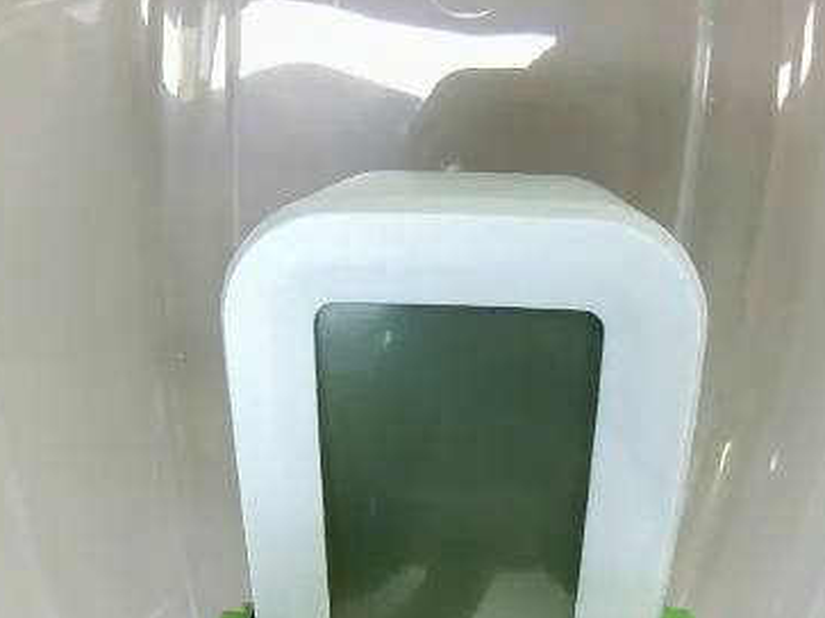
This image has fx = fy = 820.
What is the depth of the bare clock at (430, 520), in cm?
11.6
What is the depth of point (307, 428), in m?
0.110
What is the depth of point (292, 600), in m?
0.122
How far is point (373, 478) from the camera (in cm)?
11.3
